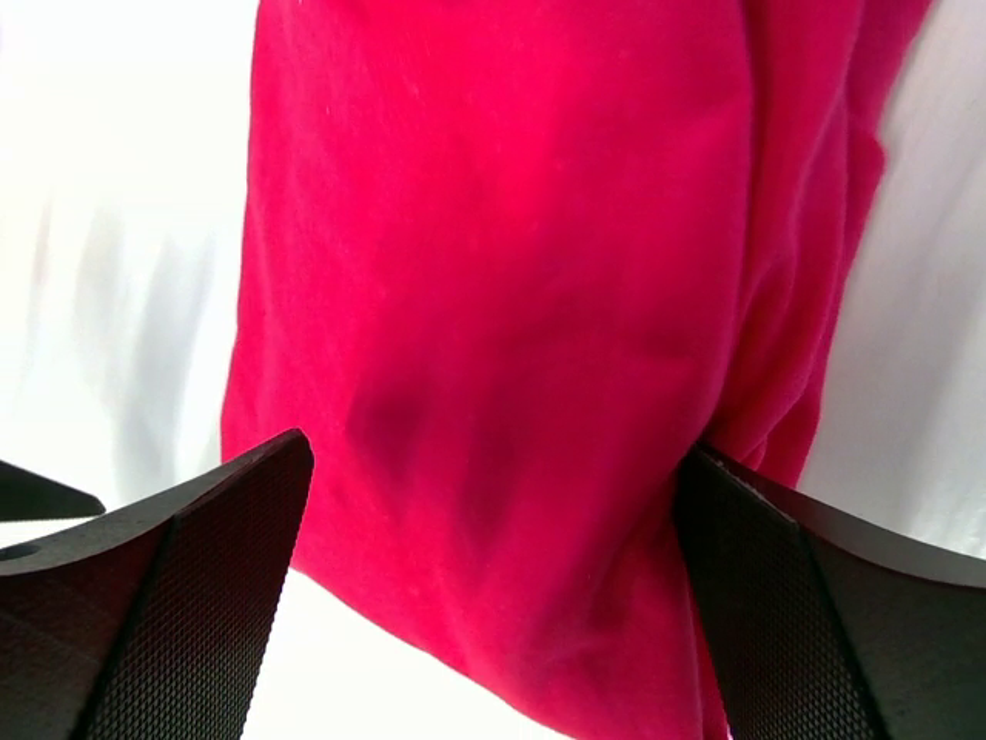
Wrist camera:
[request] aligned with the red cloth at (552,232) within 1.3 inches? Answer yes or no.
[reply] No.
